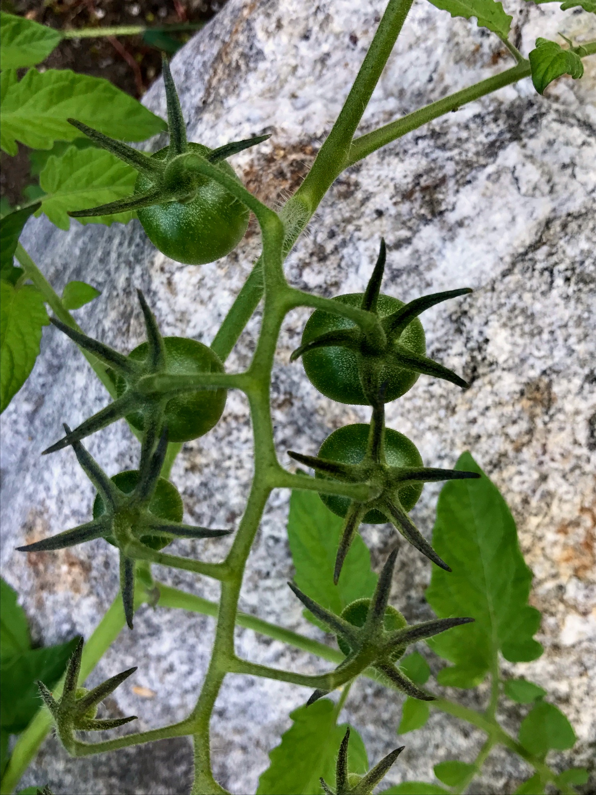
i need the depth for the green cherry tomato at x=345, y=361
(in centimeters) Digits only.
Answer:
15.2
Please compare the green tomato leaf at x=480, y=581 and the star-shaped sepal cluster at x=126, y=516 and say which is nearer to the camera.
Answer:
star-shaped sepal cluster
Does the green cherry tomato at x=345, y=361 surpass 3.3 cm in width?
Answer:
Nope
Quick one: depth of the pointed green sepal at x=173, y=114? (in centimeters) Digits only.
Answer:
13.7
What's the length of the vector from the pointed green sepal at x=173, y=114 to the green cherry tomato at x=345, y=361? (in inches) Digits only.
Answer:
1.7
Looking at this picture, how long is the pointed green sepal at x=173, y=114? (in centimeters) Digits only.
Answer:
1.4
